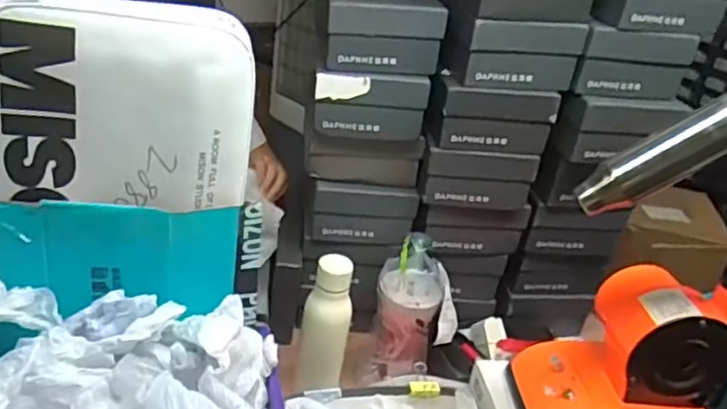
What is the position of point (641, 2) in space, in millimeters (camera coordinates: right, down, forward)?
(349, -255, 844)

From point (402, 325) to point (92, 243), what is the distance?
44.0 centimetres

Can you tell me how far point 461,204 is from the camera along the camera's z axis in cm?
98.8

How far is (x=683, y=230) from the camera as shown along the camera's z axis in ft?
5.626

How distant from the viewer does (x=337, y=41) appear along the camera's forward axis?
875 mm

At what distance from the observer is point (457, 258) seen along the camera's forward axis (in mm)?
1063

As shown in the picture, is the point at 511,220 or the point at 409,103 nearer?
the point at 409,103

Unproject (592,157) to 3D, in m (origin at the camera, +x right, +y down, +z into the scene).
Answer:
(0.314, -0.066, 0.928)

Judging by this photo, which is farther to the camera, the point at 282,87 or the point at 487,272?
the point at 282,87

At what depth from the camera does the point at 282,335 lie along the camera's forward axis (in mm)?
1041

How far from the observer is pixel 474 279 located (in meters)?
1.090

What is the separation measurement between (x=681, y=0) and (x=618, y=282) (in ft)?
1.210

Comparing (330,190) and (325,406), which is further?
(330,190)

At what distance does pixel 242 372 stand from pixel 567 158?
53.4 cm

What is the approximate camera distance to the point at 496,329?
1061 mm

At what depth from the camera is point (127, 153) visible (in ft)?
2.310

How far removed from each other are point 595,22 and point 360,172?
1.801 feet

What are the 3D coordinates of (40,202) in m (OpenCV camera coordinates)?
(-0.362, -0.002, 0.710)

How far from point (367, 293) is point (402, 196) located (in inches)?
6.87

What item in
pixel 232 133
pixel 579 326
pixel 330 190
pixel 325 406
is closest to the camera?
pixel 232 133

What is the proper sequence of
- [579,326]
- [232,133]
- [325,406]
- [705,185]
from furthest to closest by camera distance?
[705,185] > [579,326] > [325,406] > [232,133]

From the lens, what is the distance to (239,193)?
0.760 metres

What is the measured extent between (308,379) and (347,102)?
0.397m
